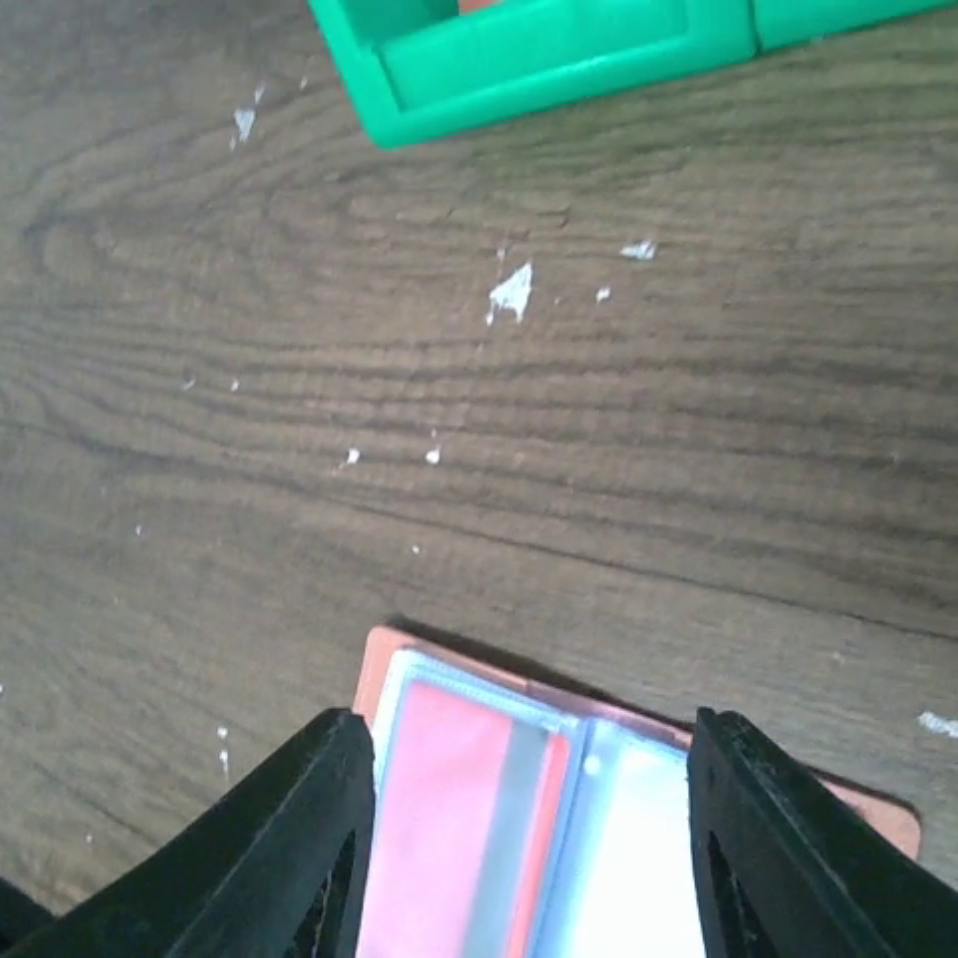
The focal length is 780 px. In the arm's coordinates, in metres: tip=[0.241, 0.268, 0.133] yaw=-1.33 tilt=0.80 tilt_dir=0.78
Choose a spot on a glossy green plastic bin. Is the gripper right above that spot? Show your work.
Glossy green plastic bin: pixel (432, 70)
Where the gripper would land: (749, 705)
Offset right in the picture ≈ -0.068 m
Offset up in the picture ≈ 0.178 m
Picture right, in the arm's axes = (cos(yaw), sin(yaw)) = (cos(-1.33), sin(-1.33)) = (0.238, -0.971)
Picture up, in the arm's axes = (-sin(yaw), cos(yaw)) = (0.971, 0.238)
Move = offset right · picture right + offset up · picture up = -0.068 · (0.238, -0.971) + 0.178 · (0.971, 0.238) = (0.157, 0.108) m
New position = tip + move = (0.241, 0.268) + (0.157, 0.108) = (0.398, 0.376) m
Distance to move = √(0.157² + 0.108²) = 0.191 m
Lined up (within 0.02 m)? 0.191 ≥ 0.02, so no
